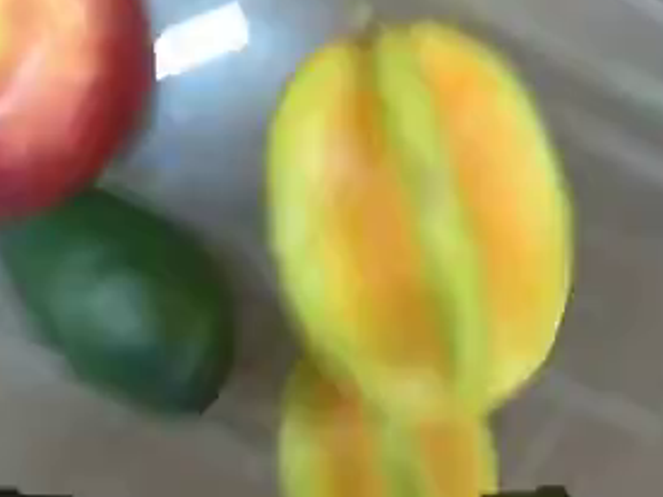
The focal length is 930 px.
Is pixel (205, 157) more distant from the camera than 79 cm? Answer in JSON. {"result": false}
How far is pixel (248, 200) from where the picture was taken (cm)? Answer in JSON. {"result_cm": 36.4}
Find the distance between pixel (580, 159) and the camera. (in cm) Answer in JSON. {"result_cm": 38.2}
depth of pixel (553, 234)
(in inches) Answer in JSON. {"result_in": 9.1}
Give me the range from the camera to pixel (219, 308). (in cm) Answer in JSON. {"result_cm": 29.7}
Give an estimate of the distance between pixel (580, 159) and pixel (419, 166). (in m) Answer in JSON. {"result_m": 0.186}
